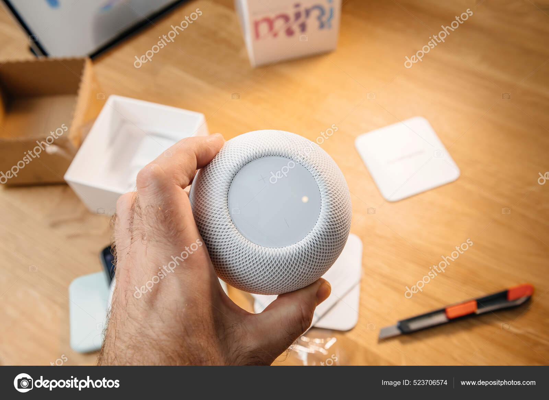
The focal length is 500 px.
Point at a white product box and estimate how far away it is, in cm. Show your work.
Position in the image: (126, 148)
Edge pixels: (74, 191), (176, 107)
Size in pixels = sqrt((176 - 74)^2 + (191 - 107)^2) = 132 px
Actual size ≈ 11.5 cm
Depth = focal length * actual size / size in pixels = 500 * 11.5 / 132 = 43.6 cm
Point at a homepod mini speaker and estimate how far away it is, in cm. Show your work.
Position in the image: (271, 211)
Edge pixels: (255, 131), (289, 291)
Size in pixels = sqrt((289 - 255)^2 + (291 - 131)^2) = 164 px
Actual size ≈ 9.5 cm
Depth = focal length * actual size / size in pixels = 500 * 9.5 / 164 = 29.0 cm
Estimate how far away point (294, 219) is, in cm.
29.0
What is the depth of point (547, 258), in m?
0.423
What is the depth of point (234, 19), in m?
0.542
